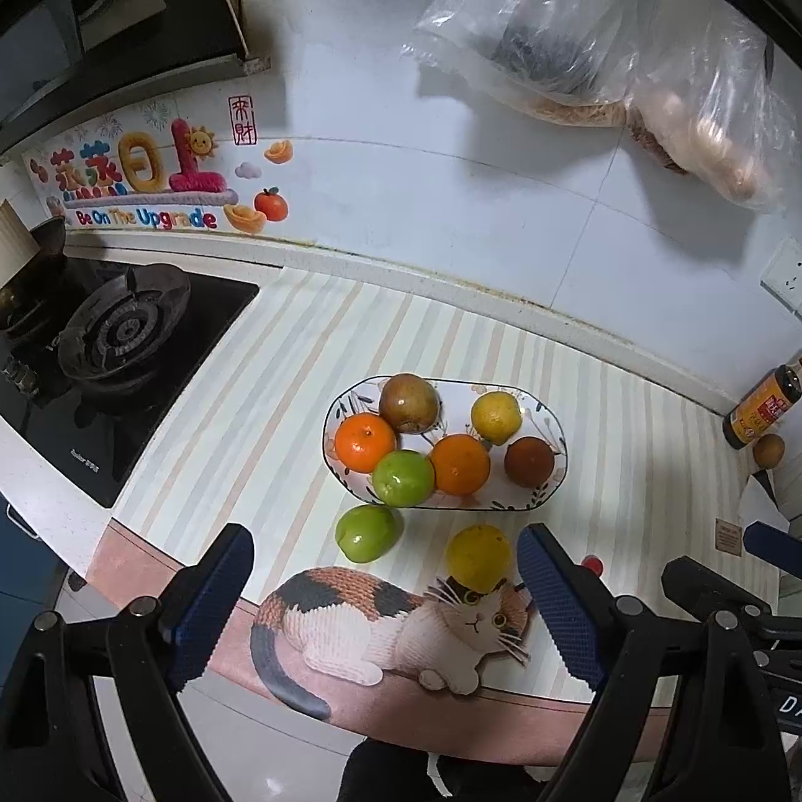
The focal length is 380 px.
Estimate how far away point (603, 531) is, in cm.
38.5
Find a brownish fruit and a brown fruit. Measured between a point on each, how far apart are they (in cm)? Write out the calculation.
Brownish fruit: pixel (410, 401), depth ≈ 38.5 cm
Brown fruit: pixel (530, 460), depth ≈ 36.6 cm
Offset across the image ≈ 13.6 cm
Depth offset = 38.5 - 36.6 = 1.9 cm
Distance = sqrt(offset across the image^2 + depth offset^2) = sqrt(13.6^2 + 1.9^2) = 13.7 cm
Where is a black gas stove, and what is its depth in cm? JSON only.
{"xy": [85, 373], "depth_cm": 42.5}
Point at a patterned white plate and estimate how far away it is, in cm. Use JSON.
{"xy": [499, 494], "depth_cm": 39.4}
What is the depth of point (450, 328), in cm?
52.9
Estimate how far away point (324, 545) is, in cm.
37.3
